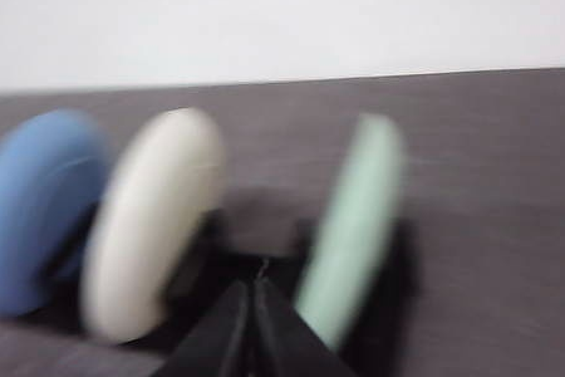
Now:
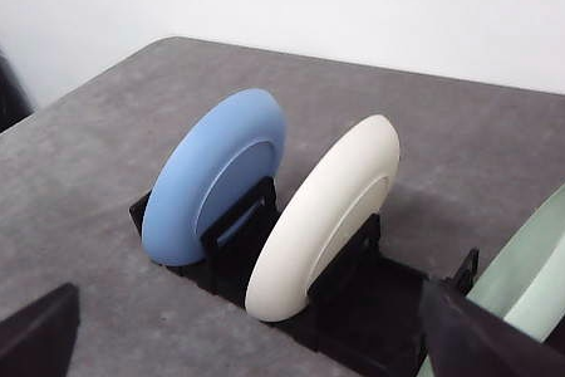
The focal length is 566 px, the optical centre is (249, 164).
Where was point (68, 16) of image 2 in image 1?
out of view
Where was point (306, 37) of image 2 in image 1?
[123, 67]
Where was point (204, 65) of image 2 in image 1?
[22, 115]
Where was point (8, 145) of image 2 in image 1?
out of view
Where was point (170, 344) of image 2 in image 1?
out of view
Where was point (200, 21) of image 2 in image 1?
[9, 72]
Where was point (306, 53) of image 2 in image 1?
[127, 83]
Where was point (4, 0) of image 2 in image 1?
out of view
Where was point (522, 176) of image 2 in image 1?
[338, 152]
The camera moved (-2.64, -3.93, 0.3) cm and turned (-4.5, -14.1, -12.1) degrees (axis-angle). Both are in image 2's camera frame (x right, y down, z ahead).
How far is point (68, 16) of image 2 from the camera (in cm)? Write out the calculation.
Match in image 1: out of view, so can't triangulate
Depth ≈ 134.7 cm
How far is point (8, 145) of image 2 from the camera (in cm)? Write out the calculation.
Match in image 1: out of view, so can't triangulate
Depth ≈ 92.6 cm
